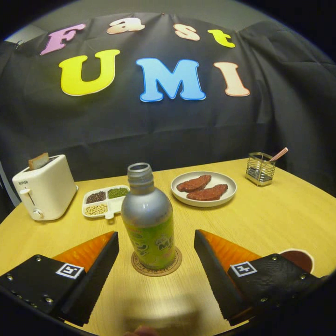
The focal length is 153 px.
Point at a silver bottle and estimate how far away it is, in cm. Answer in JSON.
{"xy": [149, 214], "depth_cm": 14.9}
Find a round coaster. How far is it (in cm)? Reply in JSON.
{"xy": [157, 272], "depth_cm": 19.9}
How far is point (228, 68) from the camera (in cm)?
60.6
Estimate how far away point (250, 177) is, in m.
0.456
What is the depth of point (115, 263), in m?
0.224
